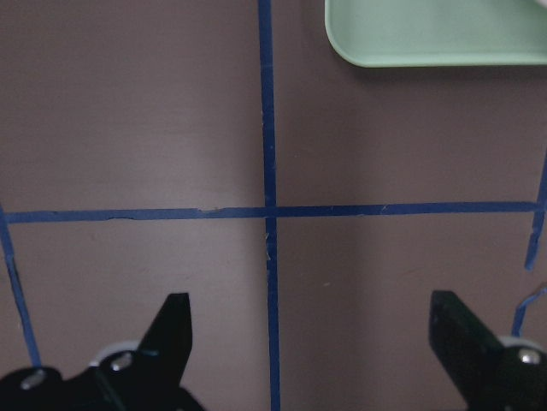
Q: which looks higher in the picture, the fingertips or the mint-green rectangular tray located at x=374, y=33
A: The mint-green rectangular tray located at x=374, y=33.
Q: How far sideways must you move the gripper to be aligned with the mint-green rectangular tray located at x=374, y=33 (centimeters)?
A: Right by 4.9 centimeters.
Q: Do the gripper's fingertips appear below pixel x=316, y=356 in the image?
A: No.
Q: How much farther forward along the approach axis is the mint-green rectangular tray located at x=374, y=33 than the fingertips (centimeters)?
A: Approximately 14.4 centimeters.
